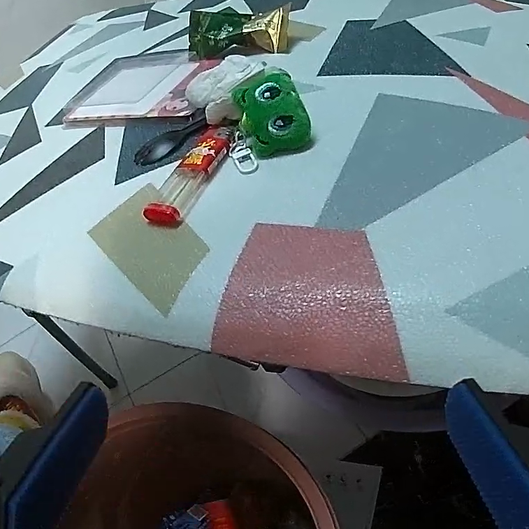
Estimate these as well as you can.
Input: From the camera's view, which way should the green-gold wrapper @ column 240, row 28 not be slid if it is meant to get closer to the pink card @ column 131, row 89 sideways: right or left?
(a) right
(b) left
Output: a
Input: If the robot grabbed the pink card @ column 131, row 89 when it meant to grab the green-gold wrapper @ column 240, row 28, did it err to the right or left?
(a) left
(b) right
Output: a
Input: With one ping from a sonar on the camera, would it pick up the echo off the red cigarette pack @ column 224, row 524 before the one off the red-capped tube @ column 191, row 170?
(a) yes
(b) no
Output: b
